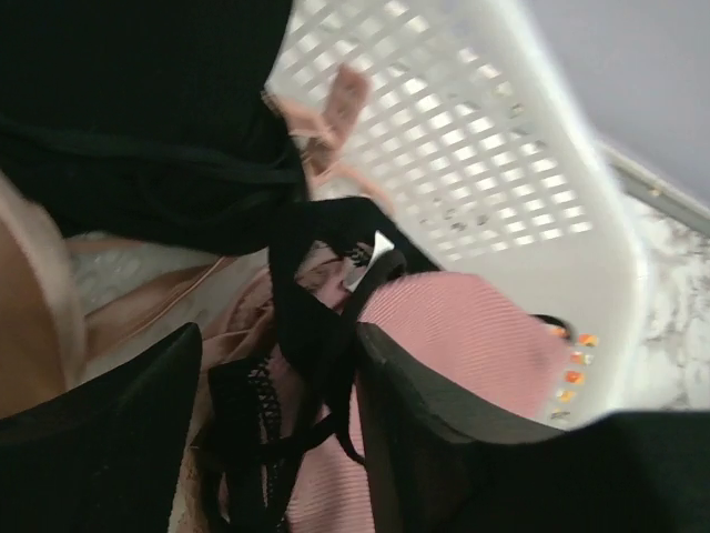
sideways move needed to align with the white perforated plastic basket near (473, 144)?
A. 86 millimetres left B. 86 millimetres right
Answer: B
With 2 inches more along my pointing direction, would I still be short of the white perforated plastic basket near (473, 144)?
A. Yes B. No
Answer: A
